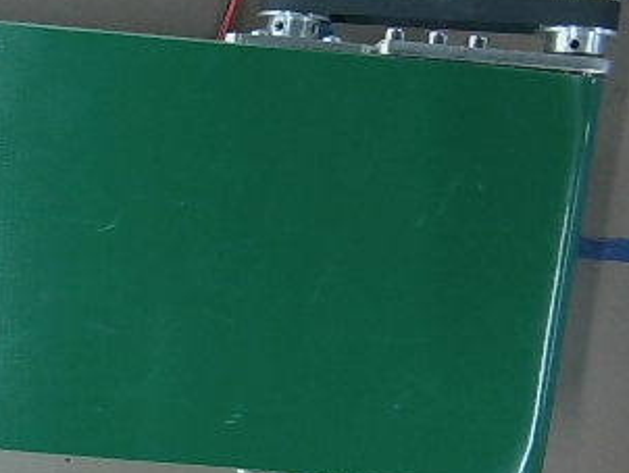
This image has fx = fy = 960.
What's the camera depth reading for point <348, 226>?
34.6 centimetres
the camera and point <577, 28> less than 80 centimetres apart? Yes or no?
yes
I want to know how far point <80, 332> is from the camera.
33.8 centimetres
